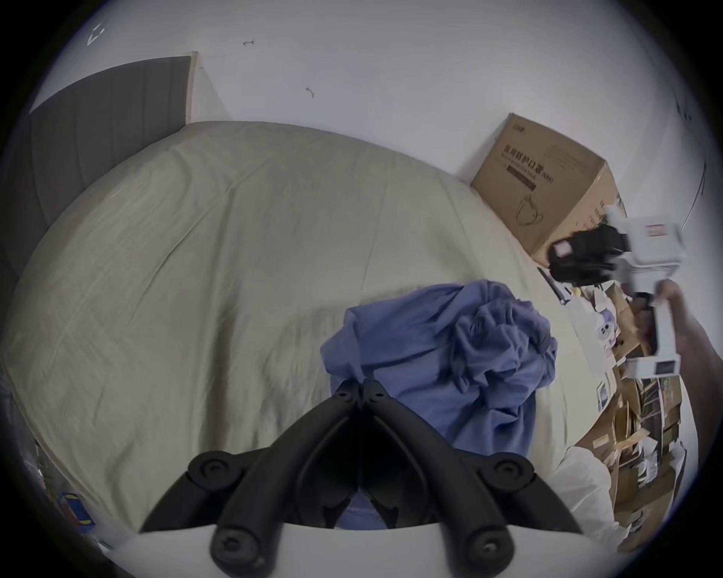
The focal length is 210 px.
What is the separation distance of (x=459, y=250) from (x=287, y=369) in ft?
1.272

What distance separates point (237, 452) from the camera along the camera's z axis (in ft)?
0.391

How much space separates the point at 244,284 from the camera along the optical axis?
20.9cm

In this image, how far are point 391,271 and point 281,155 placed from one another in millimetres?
430

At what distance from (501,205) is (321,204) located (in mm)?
870

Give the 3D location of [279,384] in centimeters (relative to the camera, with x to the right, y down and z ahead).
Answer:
(-7.1, 8.2, 16.5)

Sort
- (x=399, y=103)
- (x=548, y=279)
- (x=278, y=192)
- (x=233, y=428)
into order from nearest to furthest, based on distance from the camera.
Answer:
(x=233, y=428) → (x=278, y=192) → (x=548, y=279) → (x=399, y=103)

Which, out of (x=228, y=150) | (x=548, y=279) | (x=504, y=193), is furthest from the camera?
(x=504, y=193)

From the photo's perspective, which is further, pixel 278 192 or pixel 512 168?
pixel 512 168

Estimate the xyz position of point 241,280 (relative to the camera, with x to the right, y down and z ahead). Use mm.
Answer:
(-132, -10, 210)

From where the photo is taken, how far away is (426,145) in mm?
854

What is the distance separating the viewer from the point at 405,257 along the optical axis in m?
0.328

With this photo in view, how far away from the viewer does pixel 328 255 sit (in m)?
0.276

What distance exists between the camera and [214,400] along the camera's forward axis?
13.6 cm

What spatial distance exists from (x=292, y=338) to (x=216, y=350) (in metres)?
0.074

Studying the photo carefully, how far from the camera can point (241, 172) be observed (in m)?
0.350

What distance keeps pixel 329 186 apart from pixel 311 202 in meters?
0.084

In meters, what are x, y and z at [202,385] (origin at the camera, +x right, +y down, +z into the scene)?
(-0.137, 0.082, 0.138)

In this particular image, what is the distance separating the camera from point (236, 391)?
148 millimetres

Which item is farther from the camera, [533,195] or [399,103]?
[399,103]

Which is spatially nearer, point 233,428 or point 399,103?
point 233,428

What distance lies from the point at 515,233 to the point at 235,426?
996mm

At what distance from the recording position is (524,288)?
1.410 feet
